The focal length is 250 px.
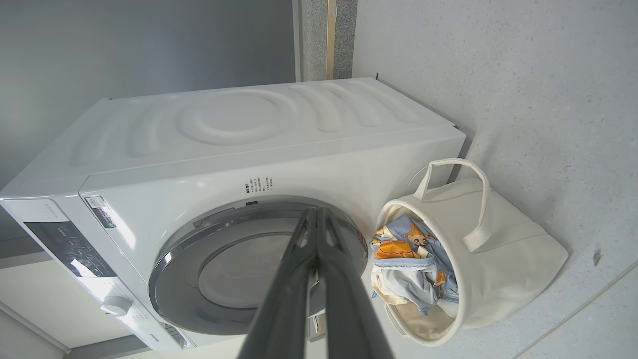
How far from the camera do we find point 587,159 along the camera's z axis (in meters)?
0.232

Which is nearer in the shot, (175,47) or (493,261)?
(493,261)

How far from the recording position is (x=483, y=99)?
0.333 metres

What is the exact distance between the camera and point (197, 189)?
28.3 cm

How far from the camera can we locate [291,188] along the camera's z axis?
1.042ft

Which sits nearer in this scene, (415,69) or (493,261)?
(493,261)

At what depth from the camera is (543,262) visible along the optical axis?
26.0cm

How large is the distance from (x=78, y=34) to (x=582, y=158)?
3.104 feet

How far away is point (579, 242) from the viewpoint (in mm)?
247

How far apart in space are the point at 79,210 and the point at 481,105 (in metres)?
0.525

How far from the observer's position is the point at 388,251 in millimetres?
375

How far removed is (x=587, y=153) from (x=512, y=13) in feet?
0.589

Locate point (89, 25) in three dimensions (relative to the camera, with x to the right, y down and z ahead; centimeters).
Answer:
(-53.6, -35.8, 54.0)

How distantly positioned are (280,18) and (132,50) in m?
0.384

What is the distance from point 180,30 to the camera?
0.602 metres

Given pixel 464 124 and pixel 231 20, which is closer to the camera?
pixel 464 124

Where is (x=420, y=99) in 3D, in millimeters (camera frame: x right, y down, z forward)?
(191, -145, 452)
